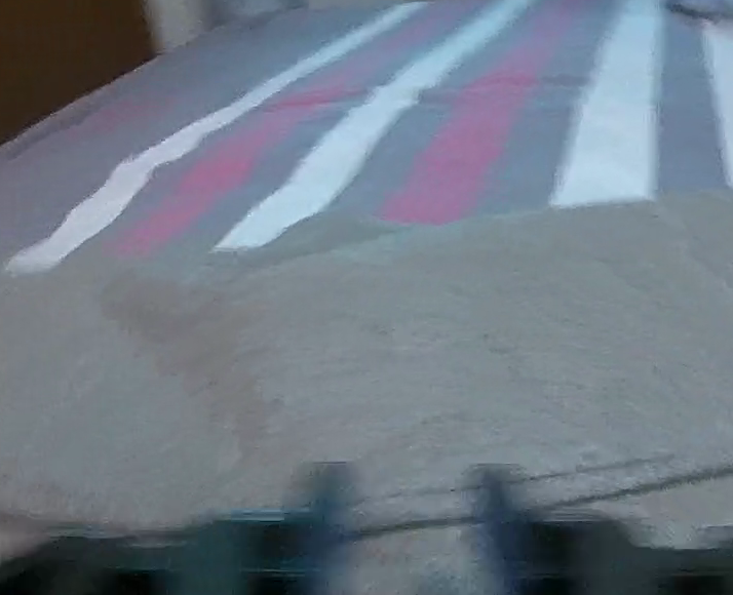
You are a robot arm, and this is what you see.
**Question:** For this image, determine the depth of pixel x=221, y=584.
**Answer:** 0.076 meters.

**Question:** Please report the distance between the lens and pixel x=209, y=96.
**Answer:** 0.775 meters.

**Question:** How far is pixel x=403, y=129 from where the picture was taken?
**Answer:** 0.530 meters.

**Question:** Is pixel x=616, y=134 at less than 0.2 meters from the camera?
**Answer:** No.

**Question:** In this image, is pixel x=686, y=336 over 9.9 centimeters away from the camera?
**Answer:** Yes.

